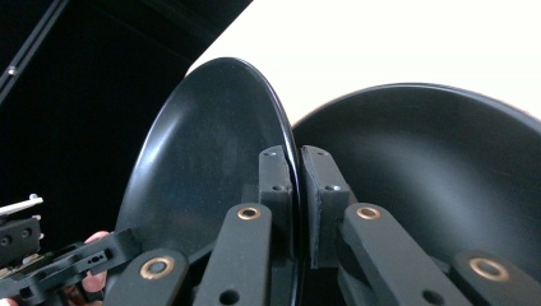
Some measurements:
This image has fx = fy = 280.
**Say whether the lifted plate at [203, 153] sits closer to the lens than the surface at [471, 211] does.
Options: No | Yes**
No

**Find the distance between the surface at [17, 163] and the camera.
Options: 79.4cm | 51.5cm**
79.4cm

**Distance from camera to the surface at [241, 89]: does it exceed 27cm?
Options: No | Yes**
No

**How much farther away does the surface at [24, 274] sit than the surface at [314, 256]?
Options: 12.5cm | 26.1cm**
12.5cm

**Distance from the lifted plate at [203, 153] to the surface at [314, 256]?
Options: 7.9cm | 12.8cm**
12.8cm

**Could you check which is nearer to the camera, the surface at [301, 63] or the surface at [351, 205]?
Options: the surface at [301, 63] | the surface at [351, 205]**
the surface at [351, 205]

